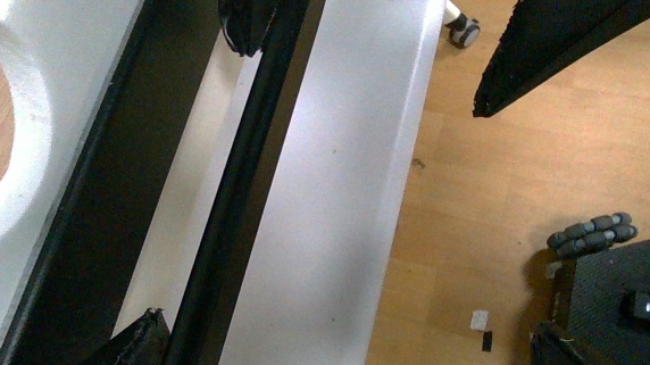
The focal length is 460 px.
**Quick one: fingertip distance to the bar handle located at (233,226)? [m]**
about 0.031 m

